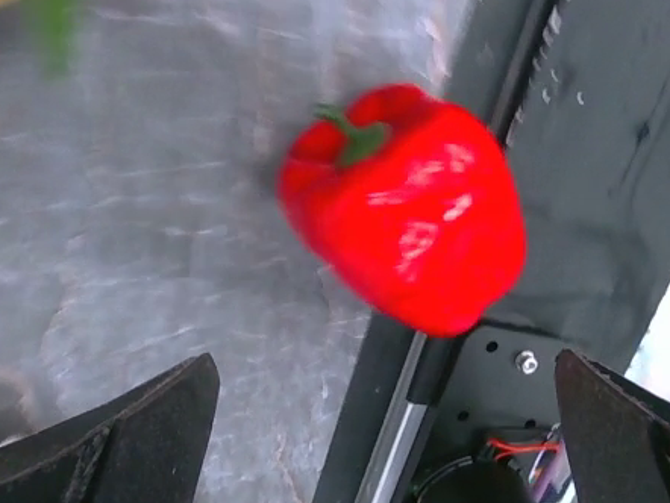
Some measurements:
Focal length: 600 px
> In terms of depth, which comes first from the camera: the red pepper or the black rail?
the red pepper
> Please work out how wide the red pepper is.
3.6 inches
